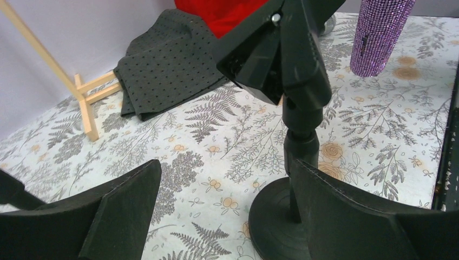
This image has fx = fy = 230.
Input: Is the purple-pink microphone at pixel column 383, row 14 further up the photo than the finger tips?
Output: Yes.
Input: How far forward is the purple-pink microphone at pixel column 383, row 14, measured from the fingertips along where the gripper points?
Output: 11 cm.
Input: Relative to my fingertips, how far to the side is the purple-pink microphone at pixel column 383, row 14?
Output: That's 13 cm right.
